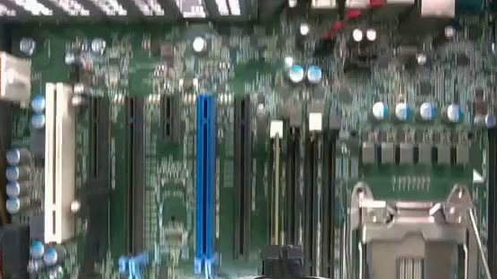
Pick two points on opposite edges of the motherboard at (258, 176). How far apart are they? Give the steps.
Actual size ≈ 27.1 cm
Endpoints: (8, 187), (487, 166)
Size in pixels = sqrt((487 - 8)^2 + (187 - 166)^2) = 479 px
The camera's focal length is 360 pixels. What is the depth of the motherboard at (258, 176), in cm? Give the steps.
Depth = focal length * actual size / size in pixels = 360 * 27.1 / 479 = 20.4 cm
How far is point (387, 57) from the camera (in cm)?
20.1
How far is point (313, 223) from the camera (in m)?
0.20
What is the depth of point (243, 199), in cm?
19.9
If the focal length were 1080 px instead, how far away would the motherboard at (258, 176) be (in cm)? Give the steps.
Depth = focal length * actual size / size in pixels = 1080 * 27.1 / 479 = 61.1 cm
